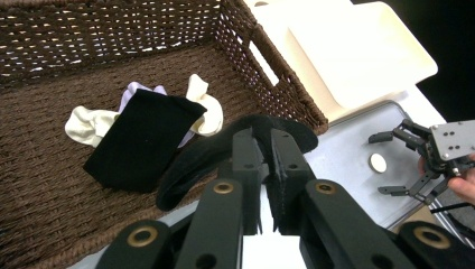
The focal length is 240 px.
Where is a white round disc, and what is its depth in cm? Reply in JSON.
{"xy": [378, 165], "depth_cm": 44.0}
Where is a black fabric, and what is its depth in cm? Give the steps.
Pixel: (128, 161)
Opposite edges: (112, 187), (172, 97)
Apparent size = sqrt((172 - 112)^2 + (187 - 97)^2) = 108 px
Actual size: about 13.0 cm
Distance = focal length * actual size / apparent size = 240 * 13.0 / 108 = 28.9 cm
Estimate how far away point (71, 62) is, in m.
0.35
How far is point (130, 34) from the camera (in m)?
0.36
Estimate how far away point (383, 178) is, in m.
0.44
